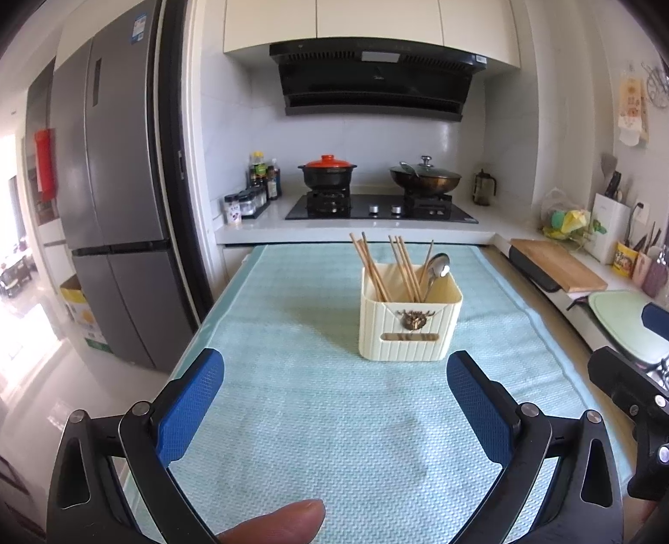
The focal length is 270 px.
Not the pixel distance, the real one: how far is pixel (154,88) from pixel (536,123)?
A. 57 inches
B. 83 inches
A.
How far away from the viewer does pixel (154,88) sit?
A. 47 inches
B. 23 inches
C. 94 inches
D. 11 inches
B.
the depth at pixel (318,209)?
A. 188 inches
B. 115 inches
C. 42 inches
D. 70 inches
C.
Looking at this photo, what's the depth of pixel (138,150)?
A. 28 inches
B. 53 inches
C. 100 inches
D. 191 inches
A.
